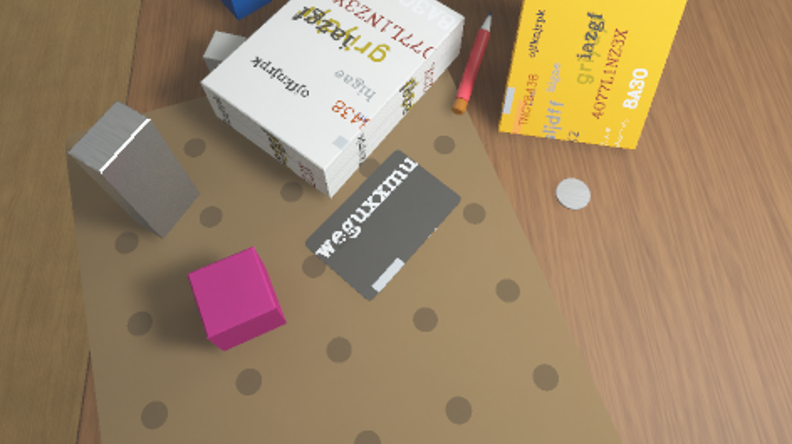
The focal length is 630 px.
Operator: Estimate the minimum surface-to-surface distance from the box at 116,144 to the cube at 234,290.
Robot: Roughly 43 mm.
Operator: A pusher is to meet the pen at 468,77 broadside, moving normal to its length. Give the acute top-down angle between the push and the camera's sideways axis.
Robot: Roughly 18°.
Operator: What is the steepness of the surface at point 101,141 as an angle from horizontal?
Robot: Roughly 0°.
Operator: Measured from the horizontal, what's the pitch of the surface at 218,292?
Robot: Roughly 0°.
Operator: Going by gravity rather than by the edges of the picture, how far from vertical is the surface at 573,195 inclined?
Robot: Roughly 90°.
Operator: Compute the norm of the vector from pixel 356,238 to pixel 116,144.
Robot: Roughly 144 mm.
